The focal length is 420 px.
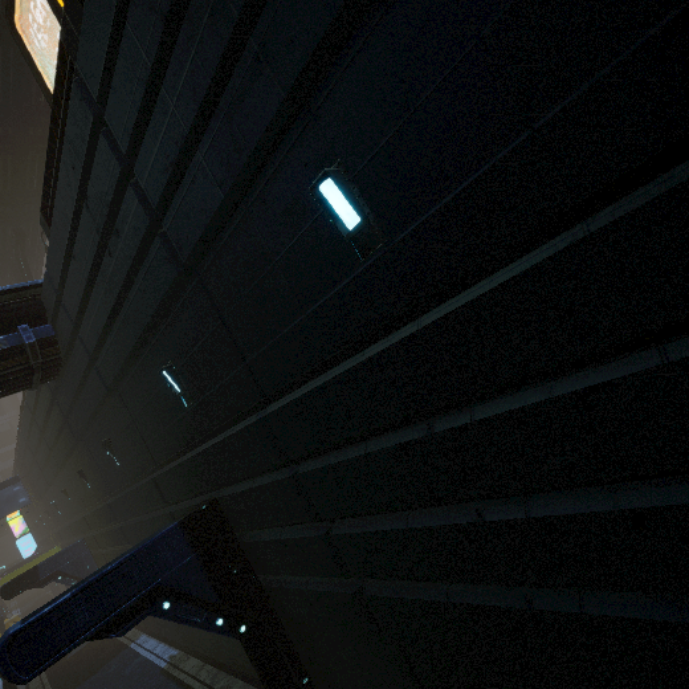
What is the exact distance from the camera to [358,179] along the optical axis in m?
4.00

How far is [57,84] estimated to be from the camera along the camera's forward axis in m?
7.94

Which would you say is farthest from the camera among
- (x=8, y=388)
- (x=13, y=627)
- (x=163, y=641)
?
(x=163, y=641)

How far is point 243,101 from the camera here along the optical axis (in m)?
4.34

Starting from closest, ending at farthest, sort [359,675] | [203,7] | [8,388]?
[203,7] < [359,675] < [8,388]

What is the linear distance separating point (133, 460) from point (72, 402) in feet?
11.8

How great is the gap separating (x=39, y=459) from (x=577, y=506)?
1060 inches

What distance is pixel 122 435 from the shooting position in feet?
38.2

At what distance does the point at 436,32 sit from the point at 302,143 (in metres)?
1.61

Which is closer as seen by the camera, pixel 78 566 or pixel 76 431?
pixel 76 431

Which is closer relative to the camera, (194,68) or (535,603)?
(535,603)

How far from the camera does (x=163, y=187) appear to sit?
5.83 meters

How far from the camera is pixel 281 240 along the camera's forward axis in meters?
4.95

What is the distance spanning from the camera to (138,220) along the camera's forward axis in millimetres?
6612

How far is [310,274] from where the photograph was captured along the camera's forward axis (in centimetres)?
482

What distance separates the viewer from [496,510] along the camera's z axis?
401 cm

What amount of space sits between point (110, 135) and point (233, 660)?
13.0 m

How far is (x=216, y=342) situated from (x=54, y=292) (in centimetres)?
696

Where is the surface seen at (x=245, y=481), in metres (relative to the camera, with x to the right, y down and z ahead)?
(-1.76, 2.42, 7.45)

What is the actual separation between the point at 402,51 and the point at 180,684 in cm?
1658

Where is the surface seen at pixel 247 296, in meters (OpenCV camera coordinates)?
(-1.34, -0.66, 5.74)

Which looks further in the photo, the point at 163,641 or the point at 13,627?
the point at 163,641

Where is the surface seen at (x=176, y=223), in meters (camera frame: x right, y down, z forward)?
(-2.37, -1.70, 5.91)
